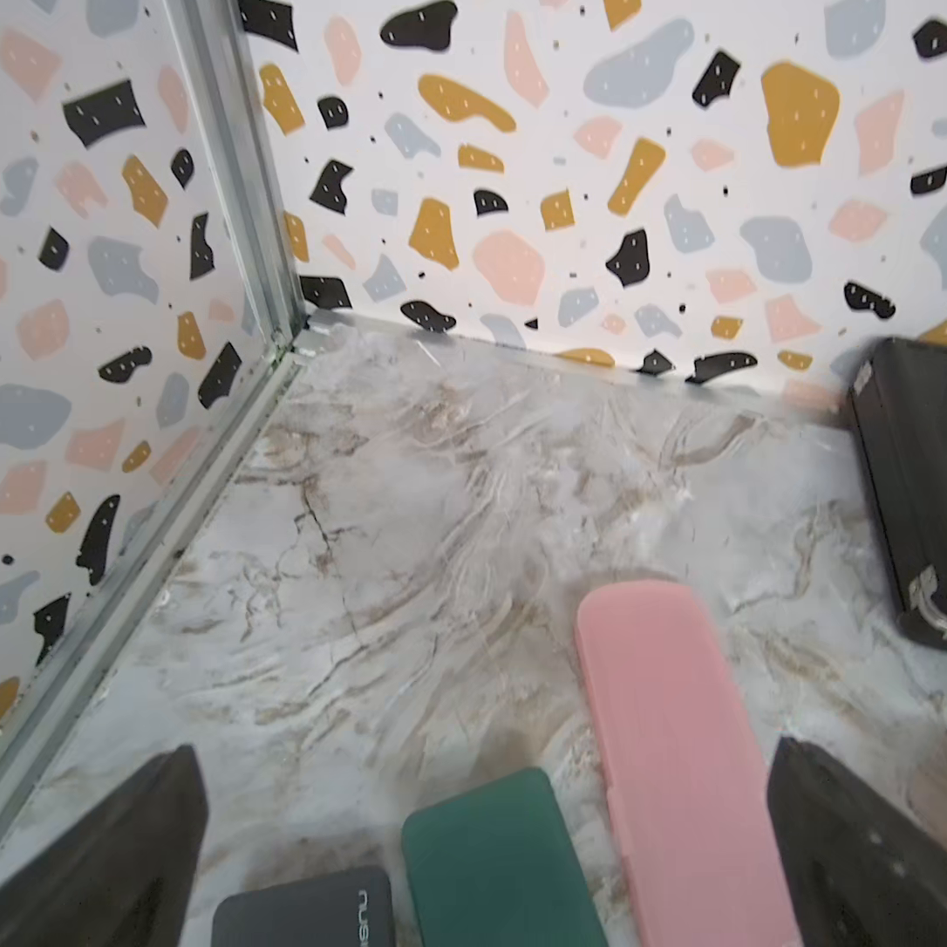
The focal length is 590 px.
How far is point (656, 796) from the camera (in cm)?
27.8
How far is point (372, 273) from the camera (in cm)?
49.1
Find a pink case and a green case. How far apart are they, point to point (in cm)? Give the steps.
Pink case: at (684, 766), depth ≈ 28.4 cm
Green case: at (499, 887), depth ≈ 24.1 cm
Gap across the image ≈ 9.4 cm
Depth gap = 28.4 - 24.1 = 4.3 cm
Distance = √(gap across the image² + depth gap²) = √(9.4² + 4.3²) = 10.3 cm
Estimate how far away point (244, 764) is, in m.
0.28
